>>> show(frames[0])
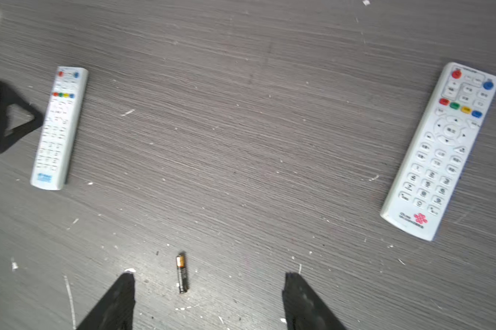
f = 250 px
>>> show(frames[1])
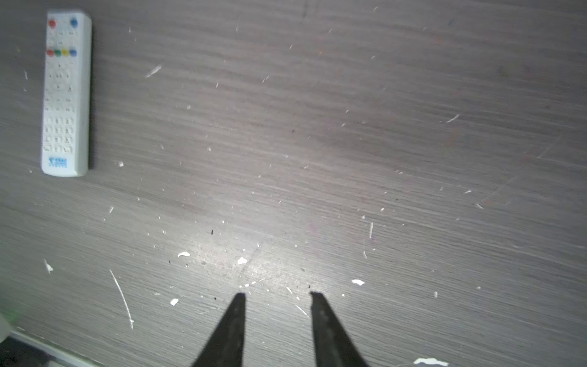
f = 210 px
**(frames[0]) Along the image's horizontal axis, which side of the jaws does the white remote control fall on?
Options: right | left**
right

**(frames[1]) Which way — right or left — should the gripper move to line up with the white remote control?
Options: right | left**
left

